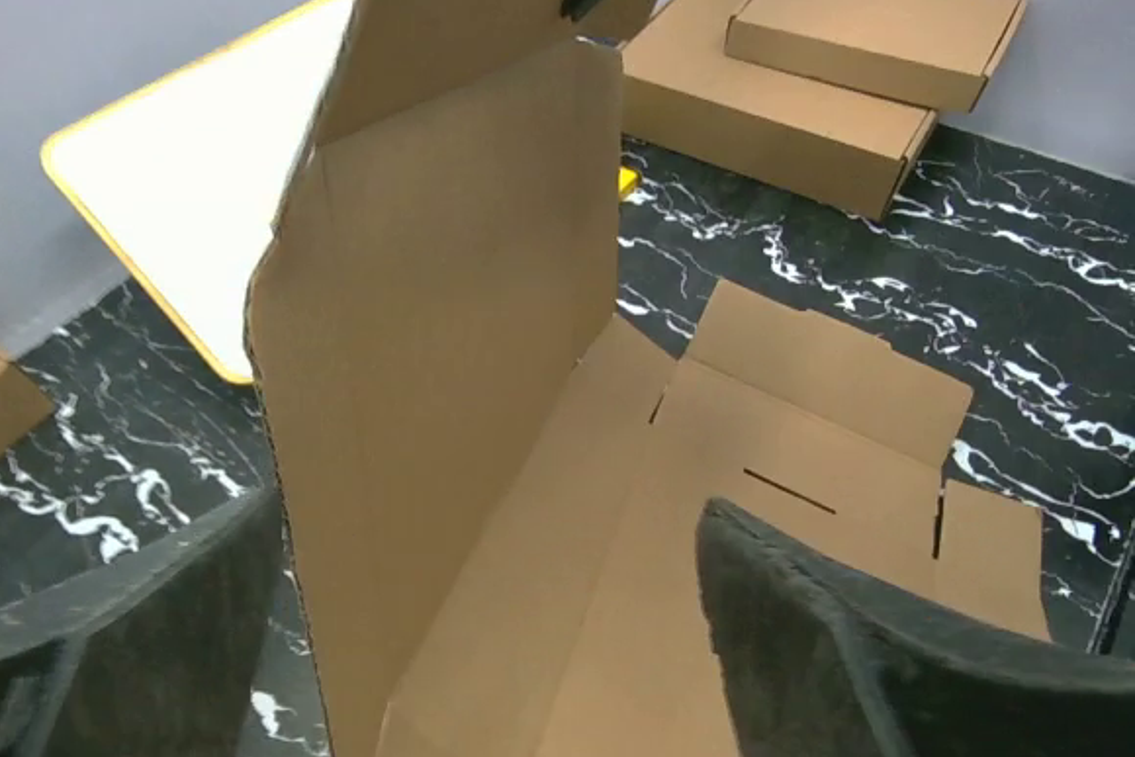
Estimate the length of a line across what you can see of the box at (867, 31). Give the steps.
Real span ≈ 20.4 cm
Opposite edges: (740, 6), (1003, 58)
Apparent span = sqrt((1003 - 740)^2 + (58 - 6)^2) = 268 px
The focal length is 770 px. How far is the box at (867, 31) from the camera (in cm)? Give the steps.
Depth = focal length * real span / apparent span = 770 * 20.4 / 268 = 58.6 cm
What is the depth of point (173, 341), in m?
0.590
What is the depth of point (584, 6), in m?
0.284
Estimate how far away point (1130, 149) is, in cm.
63.1
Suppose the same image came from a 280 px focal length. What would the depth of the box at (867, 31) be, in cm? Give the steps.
Depth = focal length * real span / apparent span = 280 * 20.4 / 268 = 21.3 cm
